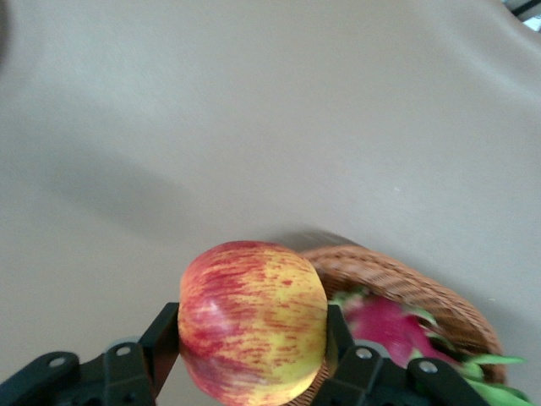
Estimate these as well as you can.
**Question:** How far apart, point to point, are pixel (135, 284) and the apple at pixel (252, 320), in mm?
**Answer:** Around 346 mm.

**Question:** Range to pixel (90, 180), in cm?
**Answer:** Around 39.8 cm.

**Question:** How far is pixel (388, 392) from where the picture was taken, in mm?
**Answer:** Around 103 mm.

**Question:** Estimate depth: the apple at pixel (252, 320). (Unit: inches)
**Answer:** Around 4.8 in.

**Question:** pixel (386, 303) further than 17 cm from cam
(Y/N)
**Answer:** Y.

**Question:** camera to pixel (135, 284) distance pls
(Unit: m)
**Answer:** Around 0.417 m.

